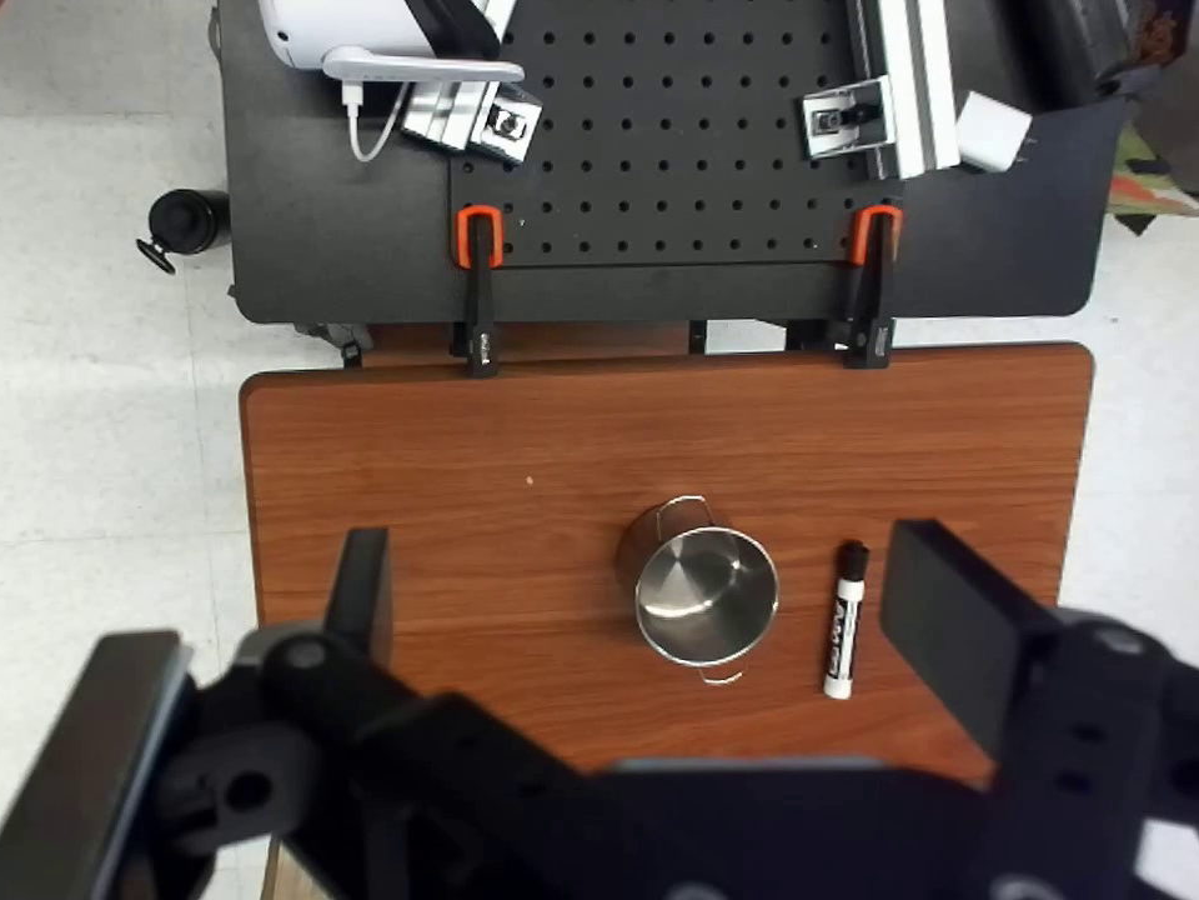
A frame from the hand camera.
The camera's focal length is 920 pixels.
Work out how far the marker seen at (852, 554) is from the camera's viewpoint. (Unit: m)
That's 0.685 metres.
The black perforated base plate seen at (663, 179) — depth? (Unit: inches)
Close to 23.9 inches.
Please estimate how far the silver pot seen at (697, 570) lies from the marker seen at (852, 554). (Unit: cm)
Somewhere around 12.1 centimetres.
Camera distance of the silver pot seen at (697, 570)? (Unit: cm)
Somewhere near 66.9 centimetres.
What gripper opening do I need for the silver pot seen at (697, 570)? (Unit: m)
About 0.116 metres.
